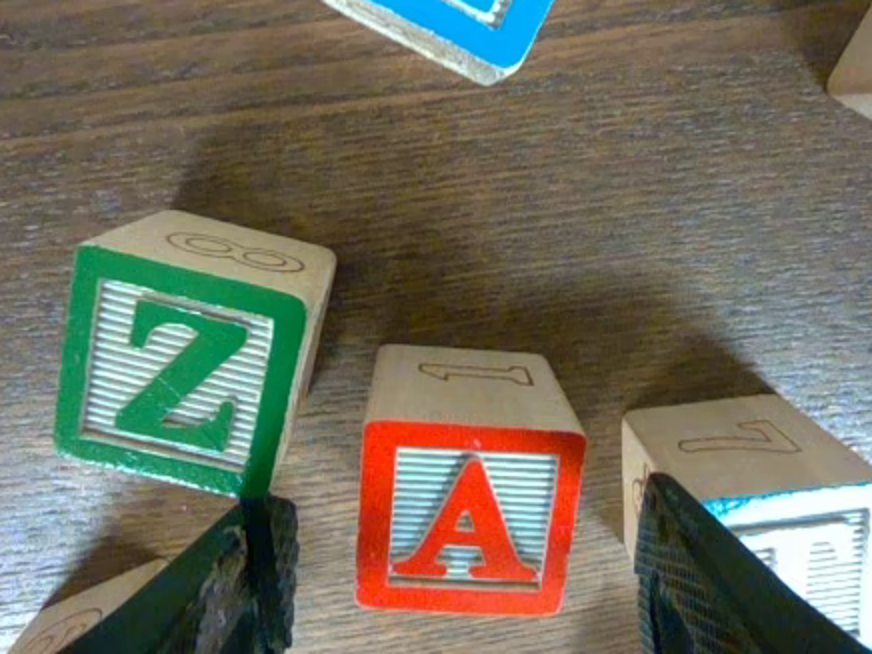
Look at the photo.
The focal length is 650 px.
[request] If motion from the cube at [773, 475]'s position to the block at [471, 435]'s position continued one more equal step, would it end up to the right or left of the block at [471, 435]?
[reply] Left
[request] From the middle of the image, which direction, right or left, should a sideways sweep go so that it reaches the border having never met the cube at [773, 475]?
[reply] Left
